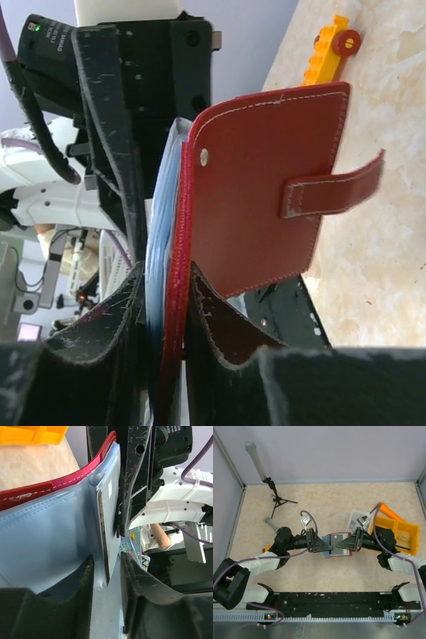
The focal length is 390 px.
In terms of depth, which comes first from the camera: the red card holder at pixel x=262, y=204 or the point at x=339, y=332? The red card holder at pixel x=262, y=204, I think.
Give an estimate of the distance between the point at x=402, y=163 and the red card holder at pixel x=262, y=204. Estimated: 21.4 centimetres.
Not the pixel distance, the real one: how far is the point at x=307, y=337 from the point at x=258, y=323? I'd say 10.0 centimetres.
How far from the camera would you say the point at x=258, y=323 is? About 49.0 centimetres from the camera.
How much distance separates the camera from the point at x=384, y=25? It's roughly 39.7 centimetres from the lens.
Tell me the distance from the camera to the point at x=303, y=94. It's roughly 15.6 centimetres from the lens.
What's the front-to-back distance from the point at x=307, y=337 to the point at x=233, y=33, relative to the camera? The point at x=233, y=33 is 28.5 centimetres farther back.
